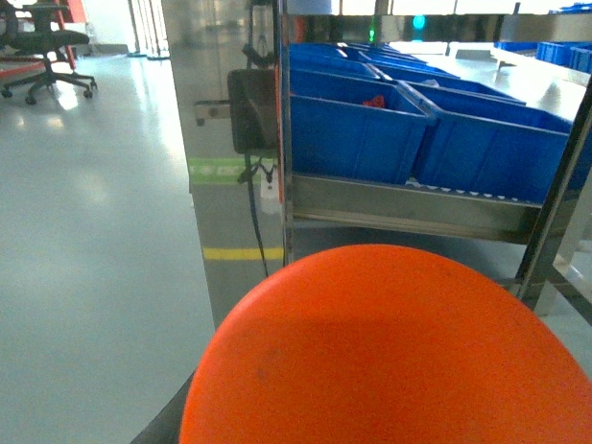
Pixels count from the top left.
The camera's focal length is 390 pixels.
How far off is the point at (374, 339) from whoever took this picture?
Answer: around 0.071 m
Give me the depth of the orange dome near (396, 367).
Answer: around 0.067 m
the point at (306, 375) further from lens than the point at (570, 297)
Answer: no
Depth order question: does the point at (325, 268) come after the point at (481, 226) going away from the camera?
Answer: no
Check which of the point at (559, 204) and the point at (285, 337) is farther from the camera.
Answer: the point at (559, 204)
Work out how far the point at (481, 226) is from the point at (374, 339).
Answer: around 0.929 m
